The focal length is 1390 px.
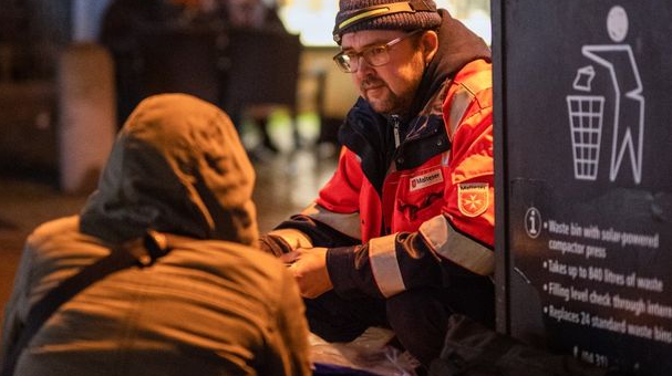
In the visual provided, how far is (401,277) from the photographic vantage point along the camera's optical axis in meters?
3.91

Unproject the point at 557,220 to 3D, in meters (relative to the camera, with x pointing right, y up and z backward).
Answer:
(0.55, -0.08, -3.47)

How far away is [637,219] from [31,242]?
1382 mm

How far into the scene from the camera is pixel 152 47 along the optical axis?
37.7ft

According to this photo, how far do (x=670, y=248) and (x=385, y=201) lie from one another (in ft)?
4.17

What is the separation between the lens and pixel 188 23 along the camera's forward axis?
1271cm

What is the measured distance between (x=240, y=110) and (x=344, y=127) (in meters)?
7.69

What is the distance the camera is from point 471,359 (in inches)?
138

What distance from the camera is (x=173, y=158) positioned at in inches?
104

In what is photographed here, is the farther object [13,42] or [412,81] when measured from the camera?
[13,42]

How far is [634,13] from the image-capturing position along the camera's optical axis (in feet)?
10.5

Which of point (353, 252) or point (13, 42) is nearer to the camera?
point (353, 252)

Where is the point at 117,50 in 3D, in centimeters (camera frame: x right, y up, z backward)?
(-184, 116, -1172)

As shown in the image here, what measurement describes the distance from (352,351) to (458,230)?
0.56 metres

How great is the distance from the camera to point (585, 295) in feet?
11.2

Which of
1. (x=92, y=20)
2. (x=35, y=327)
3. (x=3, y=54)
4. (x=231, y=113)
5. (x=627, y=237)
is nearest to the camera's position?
(x=35, y=327)

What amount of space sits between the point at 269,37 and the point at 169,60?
99 cm

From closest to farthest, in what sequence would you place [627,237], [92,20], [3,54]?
[627,237] → [92,20] → [3,54]

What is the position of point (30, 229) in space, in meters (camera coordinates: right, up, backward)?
(-1.94, -0.26, -8.80)

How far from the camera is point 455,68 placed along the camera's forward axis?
4.09 m

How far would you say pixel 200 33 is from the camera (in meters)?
11.7

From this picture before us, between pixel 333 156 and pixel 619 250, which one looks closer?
pixel 619 250

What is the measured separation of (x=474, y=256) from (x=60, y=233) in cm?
145
